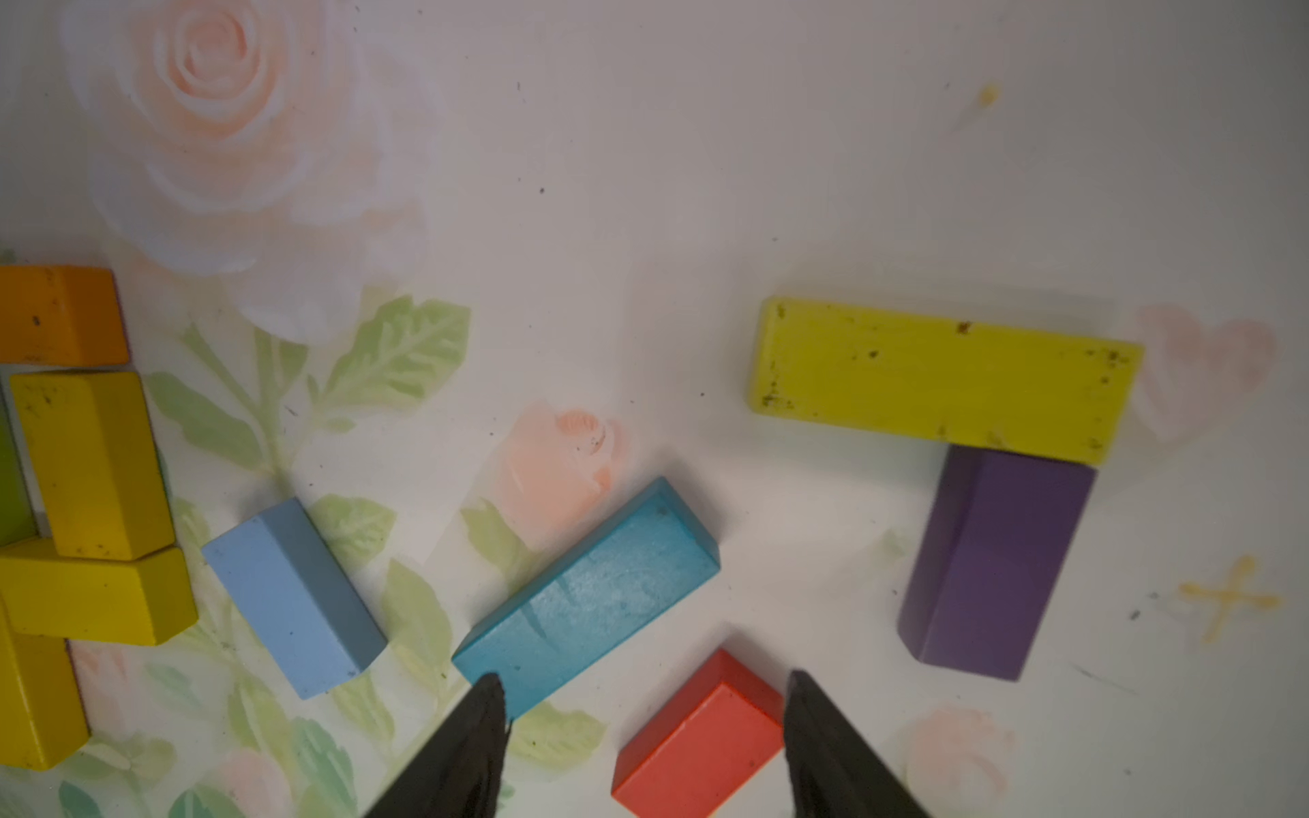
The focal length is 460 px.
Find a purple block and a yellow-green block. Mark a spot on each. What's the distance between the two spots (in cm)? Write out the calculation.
Purple block: pixel (992, 560), depth ~ 12.6 cm
Yellow-green block: pixel (942, 378), depth ~ 11.7 cm
Difference in the image plane ~ 5.0 cm
Depth difference = 12.6 - 11.7 = 0.9 cm
Total distance = sqrt(difference in the image plane**2 + depth difference**2) = sqrt(5.0**2 + 0.9**2) = 5.1 cm
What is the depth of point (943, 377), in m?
0.117
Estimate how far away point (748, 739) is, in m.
0.147
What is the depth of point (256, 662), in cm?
18.2
